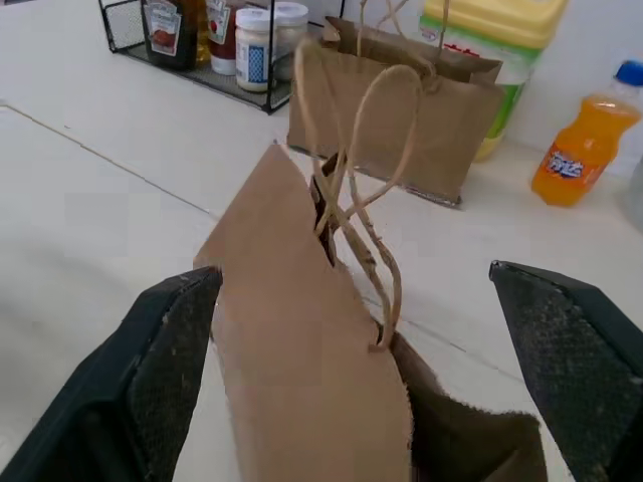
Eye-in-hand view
So how far away from us is the surface at (575, 458) in this picture, in centimetres? Answer: 7.0
I want the one farther from the camera, the surface at (434, 339) or the surface at (530, 370). Answer: surface at (434, 339)
the depth at the surface at (500, 284), in centimetres? Answer: 10.0
Which is the far one, the surface at (430, 321) or the surface at (155, 300)? Answer: surface at (430, 321)
Could you estimate how far the surface at (454, 148) is from the camera, in centimetres? Answer: 40.2
